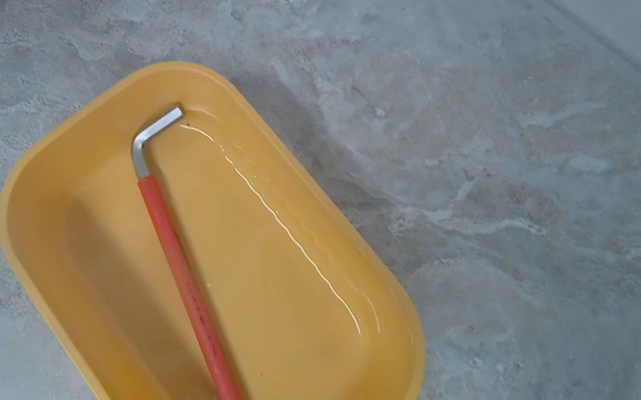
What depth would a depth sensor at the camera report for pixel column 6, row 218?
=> 219 mm
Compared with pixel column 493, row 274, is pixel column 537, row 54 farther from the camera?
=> Yep
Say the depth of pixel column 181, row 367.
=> 282 mm
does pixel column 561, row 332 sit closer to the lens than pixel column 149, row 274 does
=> Nope
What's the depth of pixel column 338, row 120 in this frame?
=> 356 mm
